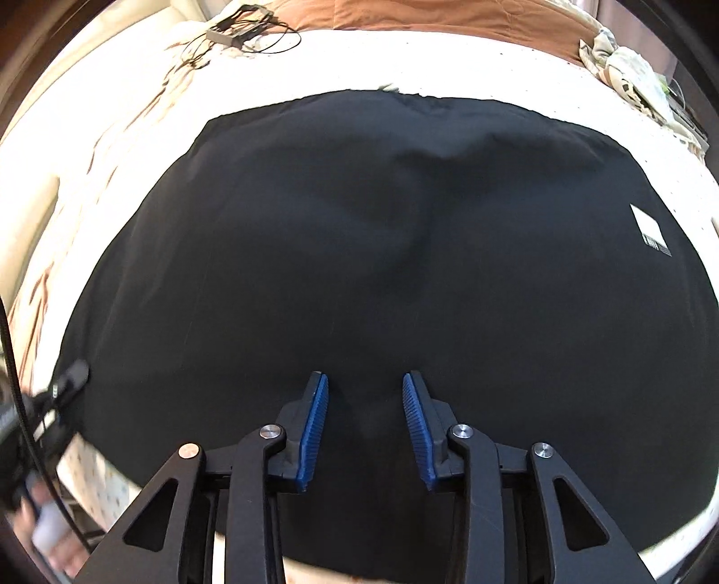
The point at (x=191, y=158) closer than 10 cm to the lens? no
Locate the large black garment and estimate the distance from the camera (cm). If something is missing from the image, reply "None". (x=360, y=225), 13.9 cm
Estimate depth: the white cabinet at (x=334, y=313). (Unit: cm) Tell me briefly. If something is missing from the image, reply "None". None
